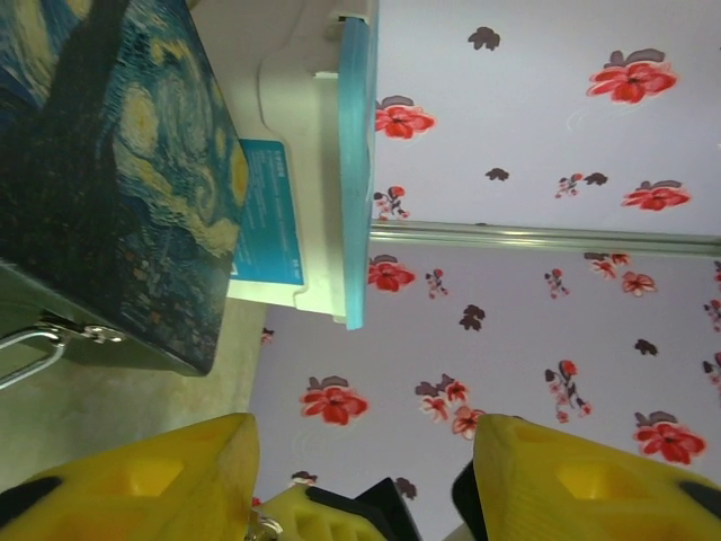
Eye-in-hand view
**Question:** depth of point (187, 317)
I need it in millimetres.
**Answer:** ~265 mm

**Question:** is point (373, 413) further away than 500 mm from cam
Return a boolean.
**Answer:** True

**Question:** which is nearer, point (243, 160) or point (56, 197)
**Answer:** Point (56, 197)

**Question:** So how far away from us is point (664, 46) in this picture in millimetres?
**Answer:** ~584 mm

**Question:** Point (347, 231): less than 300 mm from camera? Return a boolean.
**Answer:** False

